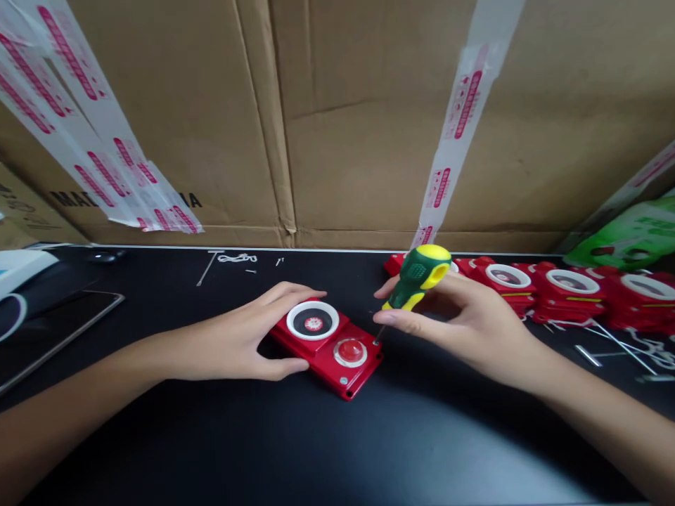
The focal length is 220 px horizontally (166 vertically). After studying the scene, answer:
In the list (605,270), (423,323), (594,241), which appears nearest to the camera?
(423,323)

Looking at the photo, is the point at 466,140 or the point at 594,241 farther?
the point at 594,241

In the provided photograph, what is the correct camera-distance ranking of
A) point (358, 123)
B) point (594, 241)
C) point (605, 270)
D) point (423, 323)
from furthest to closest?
point (594, 241)
point (605, 270)
point (358, 123)
point (423, 323)

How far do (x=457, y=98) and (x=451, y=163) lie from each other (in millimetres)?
98

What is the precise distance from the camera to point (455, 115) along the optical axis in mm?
278

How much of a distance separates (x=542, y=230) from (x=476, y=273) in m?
0.241

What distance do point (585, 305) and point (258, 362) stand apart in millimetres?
412

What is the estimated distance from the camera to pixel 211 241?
0.426 metres

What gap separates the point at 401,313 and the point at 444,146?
1.019 ft

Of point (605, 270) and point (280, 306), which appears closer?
point (280, 306)

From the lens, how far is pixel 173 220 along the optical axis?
0.387 m

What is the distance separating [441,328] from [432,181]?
29.9 centimetres

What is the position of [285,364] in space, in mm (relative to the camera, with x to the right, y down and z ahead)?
(-47, 135, 200)

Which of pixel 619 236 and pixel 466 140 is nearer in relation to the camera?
pixel 466 140

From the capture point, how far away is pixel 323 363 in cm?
21.2

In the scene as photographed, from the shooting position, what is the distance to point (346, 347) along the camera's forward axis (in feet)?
0.687

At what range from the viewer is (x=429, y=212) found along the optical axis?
392mm

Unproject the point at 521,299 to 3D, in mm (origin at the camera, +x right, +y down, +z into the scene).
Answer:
(256, 86, 308)

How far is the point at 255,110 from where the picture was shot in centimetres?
26.7

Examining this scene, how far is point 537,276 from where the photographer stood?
321 mm

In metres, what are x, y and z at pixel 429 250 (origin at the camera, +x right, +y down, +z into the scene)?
(0.061, -0.002, 0.146)

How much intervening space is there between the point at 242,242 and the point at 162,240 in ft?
0.488

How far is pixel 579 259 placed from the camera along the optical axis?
424 mm
